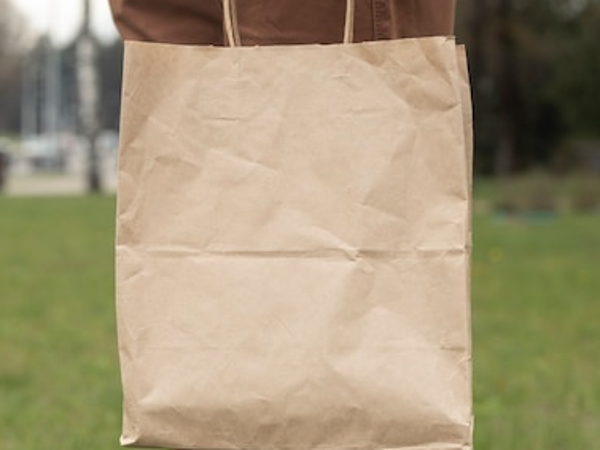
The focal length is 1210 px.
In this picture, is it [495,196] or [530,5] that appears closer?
[495,196]

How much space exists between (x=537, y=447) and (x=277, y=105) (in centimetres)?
254

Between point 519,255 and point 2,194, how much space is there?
10682mm

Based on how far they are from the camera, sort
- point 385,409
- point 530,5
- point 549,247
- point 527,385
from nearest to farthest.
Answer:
point 385,409 < point 527,385 < point 549,247 < point 530,5

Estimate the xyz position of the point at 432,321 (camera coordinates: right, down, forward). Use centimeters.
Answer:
(14, 10, 131)

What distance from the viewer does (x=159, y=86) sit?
1.36m

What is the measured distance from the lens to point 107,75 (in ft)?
109

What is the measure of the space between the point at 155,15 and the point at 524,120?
24.5m

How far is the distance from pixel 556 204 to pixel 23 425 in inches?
549

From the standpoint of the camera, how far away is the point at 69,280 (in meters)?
7.67

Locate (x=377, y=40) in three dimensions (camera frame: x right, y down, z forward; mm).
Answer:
(92, -218, 1423)

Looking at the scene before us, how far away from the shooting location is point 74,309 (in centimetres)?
645

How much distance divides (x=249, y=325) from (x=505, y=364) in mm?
3878

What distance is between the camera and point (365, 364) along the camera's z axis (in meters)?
1.31

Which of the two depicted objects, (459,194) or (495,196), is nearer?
(459,194)

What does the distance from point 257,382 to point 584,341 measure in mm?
4717

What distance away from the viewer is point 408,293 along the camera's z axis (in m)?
1.31

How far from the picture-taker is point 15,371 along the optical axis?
469 cm

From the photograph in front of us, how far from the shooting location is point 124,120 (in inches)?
53.9

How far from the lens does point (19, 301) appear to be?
21.9ft

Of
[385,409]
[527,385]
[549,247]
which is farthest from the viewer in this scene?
[549,247]

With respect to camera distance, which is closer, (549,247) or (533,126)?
(549,247)

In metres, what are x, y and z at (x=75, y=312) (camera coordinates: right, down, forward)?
(-1.19, 0.46, 6.34)
